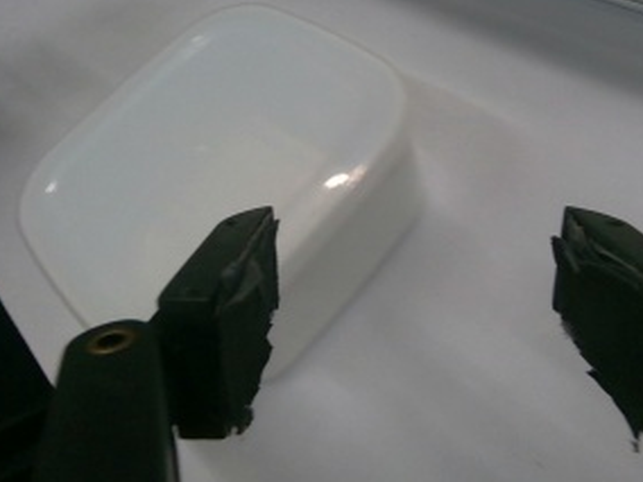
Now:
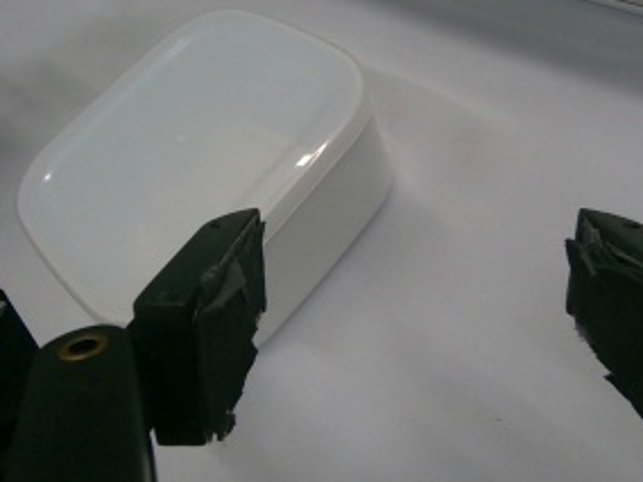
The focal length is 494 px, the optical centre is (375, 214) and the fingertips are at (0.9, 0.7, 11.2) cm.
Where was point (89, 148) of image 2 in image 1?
[99, 151]
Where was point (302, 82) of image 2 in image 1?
[336, 88]
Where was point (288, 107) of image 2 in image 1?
[320, 114]
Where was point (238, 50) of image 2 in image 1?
[264, 49]
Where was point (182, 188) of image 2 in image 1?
[201, 200]
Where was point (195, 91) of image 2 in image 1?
[216, 92]
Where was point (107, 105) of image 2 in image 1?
[120, 104]
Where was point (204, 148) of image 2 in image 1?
[226, 155]
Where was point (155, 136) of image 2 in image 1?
[171, 141]
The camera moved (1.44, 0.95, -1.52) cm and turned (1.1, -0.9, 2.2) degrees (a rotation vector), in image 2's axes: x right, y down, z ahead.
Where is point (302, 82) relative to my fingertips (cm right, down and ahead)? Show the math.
Same point in image 1: (336, 88)
Lens distortion: small
Without the rotation = (336, 88) rotated by (-1.1, 0.9, -2.2) degrees = (339, 100)
Shift in x = 339 - 302 = 37 px
Pixels from centre = 339 - 375 = -36 px
Depth = (focal length * move right - pixels from centre * move ahead) / shift = (494 * 1.44 - (-36) * (-1.52)) / 37 = (711.36 - 54.72) / 37 = 656.64 / 37 = 17.7 cm
Right of the camera = (x - centre x) * depth / focal length = (302 - 375) * 17.7 / 494 = -2.6 cm
Down from the camera = (y - centre y) * depth / focal length = (82 - 214) * 17.7 / 494 = -4.7 cm
Offset = (right, down, depth) - fingertips = (-2.6, -4.7, 17.7) - (0.9, 0.7, 11.2) = (-3.5, -5.4, 6.5) cm
If I closed now, would that point be between the fingertips? no
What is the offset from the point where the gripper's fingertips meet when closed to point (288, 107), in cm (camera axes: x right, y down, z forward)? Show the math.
Same point in image 1: (320, 114)
Lens distortion: small
Without the rotation = (320, 114) rotated by (-1.1, 0.9, -2.2) degrees = (324, 126)
Shift in x = 324 - 288 = 36 px
Pixels from centre = 324 - 375 = -51 px
Depth = (focal length * move right - pixels from centre * move ahead) / shift = (494 * 1.44 - (-51) * (-1.52)) / 36 = (711.36 - 77.52) / 36 = 633.84 / 36 = 17.6 cm
Right of the camera = (x - centre x) * depth / focal length = (288 - 375) * 17.6 / 494 = -3.1 cm
Down from the camera = (y - centre y) * depth / focal length = (107 - 214) * 17.6 / 494 = -3.8 cm
Offset = (right, down, depth) - fingertips = (-3.1, -3.8, 17.6) - (0.9, 0.7, 11.2) = (-4.0, -4.5, 6.4) cm
If I closed now, would that point be between the fingertips? no
